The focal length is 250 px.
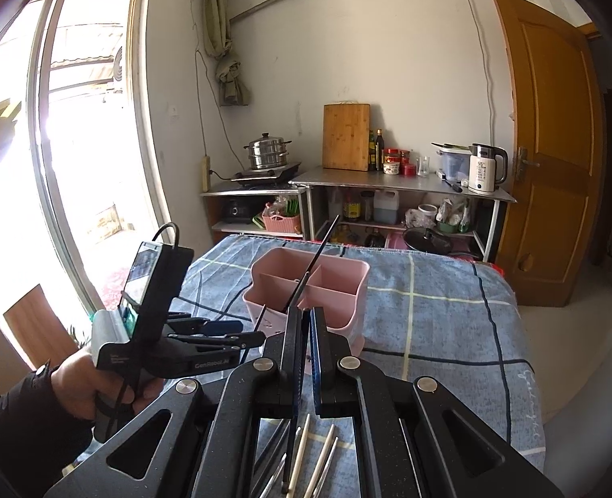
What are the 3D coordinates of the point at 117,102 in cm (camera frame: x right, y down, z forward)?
(-220.8, -173.9, 187.0)

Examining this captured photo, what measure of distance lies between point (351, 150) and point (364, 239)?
0.62 meters

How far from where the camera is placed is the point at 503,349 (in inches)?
10.96

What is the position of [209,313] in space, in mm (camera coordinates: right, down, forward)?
(-189, 126, 446)

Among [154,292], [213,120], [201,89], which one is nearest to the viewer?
[154,292]

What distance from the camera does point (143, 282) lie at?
154 millimetres

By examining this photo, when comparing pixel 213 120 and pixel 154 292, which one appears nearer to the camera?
pixel 154 292

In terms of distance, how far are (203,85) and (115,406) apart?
178.2 cm

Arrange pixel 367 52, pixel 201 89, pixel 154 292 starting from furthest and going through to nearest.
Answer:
pixel 201 89 → pixel 367 52 → pixel 154 292

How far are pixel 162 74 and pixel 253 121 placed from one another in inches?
31.46

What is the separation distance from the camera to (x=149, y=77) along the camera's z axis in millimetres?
935

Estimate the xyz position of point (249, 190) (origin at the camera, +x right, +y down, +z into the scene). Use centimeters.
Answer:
(-32.2, -33.3, 136.8)

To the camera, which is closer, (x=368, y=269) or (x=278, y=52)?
(x=368, y=269)

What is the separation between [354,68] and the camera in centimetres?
126.2

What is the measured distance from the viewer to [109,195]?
2.95m

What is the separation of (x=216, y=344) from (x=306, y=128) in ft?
5.41

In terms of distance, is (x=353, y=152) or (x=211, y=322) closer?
(x=211, y=322)

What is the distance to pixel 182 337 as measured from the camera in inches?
7.35

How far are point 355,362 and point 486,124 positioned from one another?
5.652ft

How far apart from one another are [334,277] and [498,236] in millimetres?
1307

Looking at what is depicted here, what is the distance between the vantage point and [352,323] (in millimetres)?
269

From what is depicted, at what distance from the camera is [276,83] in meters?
1.47

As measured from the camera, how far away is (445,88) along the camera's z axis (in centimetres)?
110.5
